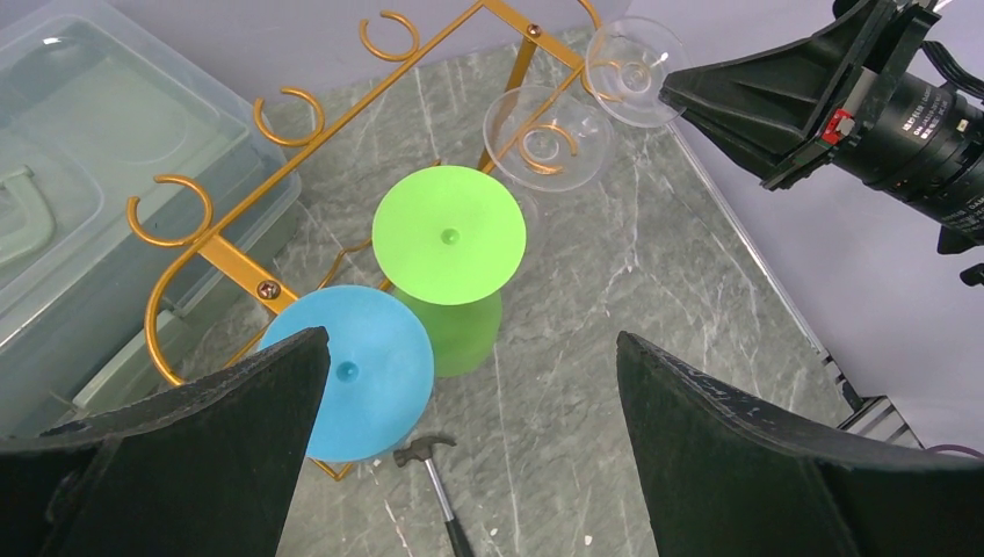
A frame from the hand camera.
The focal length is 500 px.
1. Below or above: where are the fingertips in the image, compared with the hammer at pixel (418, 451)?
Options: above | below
above
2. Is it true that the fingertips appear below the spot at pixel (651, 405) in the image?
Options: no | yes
no
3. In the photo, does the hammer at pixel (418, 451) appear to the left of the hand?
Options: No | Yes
Yes
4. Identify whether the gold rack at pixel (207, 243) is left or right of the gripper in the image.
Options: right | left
left
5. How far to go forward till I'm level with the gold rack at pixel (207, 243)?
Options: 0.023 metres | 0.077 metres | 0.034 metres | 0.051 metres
0.077 metres
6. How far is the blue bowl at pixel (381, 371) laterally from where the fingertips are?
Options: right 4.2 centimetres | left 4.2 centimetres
left 4.2 centimetres
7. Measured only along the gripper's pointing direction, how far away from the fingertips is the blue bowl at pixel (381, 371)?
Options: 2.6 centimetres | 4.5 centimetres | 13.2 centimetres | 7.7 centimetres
2.6 centimetres
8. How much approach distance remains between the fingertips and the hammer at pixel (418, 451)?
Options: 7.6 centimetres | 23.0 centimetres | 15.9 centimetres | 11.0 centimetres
11.0 centimetres
